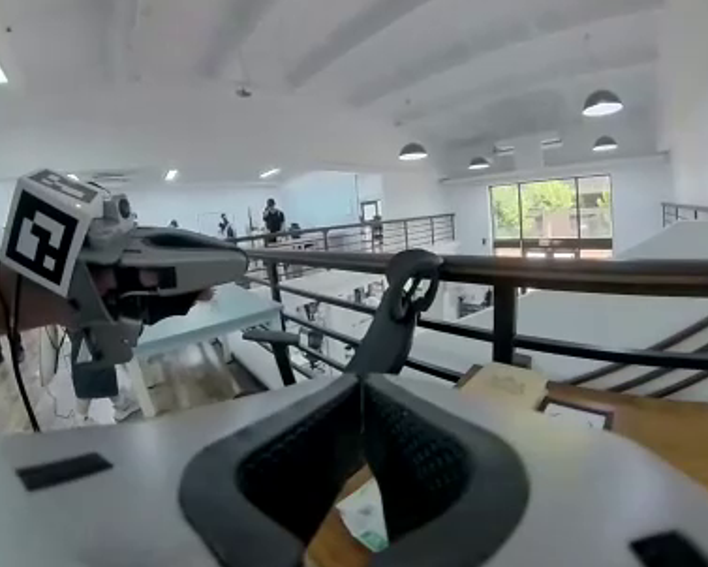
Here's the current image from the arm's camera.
Q1. Distance of pixel (391, 74) from the lens?
[A] 3.81 metres
[B] 11.80 metres
[C] 6.70 metres
[D] 2.17 metres
A1. [A] 3.81 metres

Q2. Report the depth value at pixel (530, 32).
[A] 1.59 metres
[B] 2.47 metres
[C] 3.83 metres
[D] 5.94 metres
A2. [B] 2.47 metres

Q3. Let me know the depth of pixel (292, 12).
[A] 1.49 metres
[B] 2.34 metres
[C] 0.95 metres
[D] 3.68 metres
A3. [B] 2.34 metres

Q4. please estimate depth for pixel (293, 25)
[A] 6.61 metres
[B] 2.58 metres
[C] 10.57 metres
[D] 4.13 metres
A4. [B] 2.58 metres

